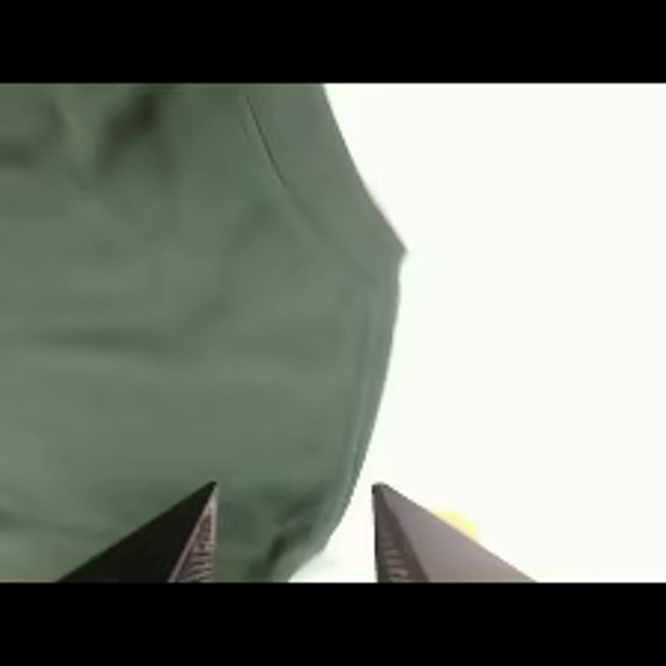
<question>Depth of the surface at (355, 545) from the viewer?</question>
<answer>Close to 35.7 cm.</answer>
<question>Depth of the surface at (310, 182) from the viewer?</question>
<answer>Close to 22.9 cm.</answer>
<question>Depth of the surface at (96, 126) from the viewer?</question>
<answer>Close to 22.7 cm.</answer>
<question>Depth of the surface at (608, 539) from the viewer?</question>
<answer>Close to 30.9 cm.</answer>
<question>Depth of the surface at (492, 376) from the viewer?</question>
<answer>Close to 26.5 cm.</answer>
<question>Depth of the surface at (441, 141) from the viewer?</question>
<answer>Close to 21.0 cm.</answer>
